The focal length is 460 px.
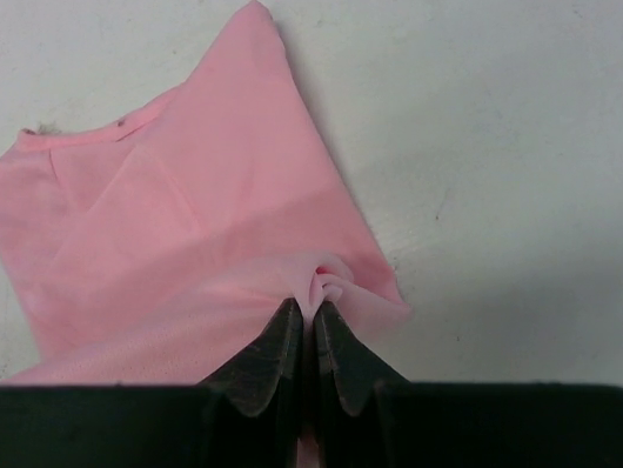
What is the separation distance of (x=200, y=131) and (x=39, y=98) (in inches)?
5.05

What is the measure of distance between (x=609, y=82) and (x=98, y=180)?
31.4 centimetres

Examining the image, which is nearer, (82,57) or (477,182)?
(477,182)

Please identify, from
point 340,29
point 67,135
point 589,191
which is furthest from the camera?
point 67,135

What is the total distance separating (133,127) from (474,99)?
21.5 cm

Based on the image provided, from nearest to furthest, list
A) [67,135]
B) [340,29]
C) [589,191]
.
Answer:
1. [589,191]
2. [340,29]
3. [67,135]

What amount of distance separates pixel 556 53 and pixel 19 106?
352mm

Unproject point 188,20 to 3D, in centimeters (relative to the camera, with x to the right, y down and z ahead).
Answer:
(-8.1, -14.1, 30.7)

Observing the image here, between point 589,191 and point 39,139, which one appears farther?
point 39,139

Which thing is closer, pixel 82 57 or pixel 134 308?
pixel 134 308

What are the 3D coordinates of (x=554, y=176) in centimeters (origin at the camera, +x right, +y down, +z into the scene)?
(13.3, -3.1, 25.3)

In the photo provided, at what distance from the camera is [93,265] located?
0.30m

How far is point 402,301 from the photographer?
26.1 centimetres

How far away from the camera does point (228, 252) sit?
28.4 cm

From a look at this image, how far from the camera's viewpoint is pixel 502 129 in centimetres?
26.1

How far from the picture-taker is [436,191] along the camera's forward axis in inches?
10.43

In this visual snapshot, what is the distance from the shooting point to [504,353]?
0.25 meters

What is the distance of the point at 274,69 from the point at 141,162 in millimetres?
104

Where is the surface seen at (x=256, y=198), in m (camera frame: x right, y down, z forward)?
(-0.033, -0.022, 0.285)

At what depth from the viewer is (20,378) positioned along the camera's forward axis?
0.28 m

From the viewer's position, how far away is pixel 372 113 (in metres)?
0.28

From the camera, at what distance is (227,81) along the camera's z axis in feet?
0.97

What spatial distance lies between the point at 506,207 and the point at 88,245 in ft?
0.85
